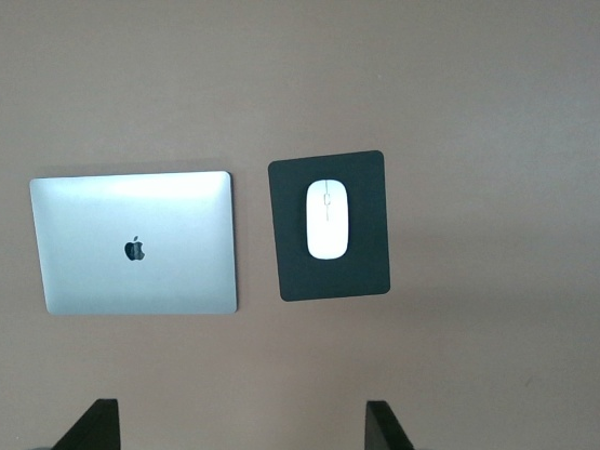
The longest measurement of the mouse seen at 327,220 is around 11.1 centimetres.
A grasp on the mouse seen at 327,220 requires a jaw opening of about 5.9 centimetres.
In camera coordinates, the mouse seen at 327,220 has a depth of 58.8 centimetres.
